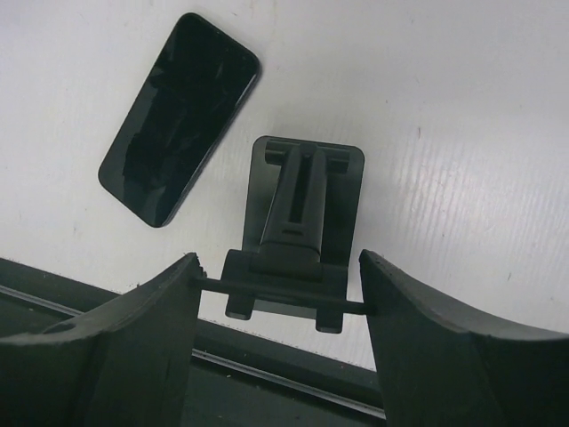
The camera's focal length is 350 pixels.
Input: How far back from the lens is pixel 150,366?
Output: 8.8 cm.
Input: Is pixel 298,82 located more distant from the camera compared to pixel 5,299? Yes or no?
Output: No.
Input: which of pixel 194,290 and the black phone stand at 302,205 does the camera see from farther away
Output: The black phone stand at 302,205.
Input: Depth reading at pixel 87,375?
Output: 6.1 cm.
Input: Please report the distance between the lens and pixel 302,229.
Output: 14.5 cm.
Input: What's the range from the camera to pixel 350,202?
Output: 21.6 cm.
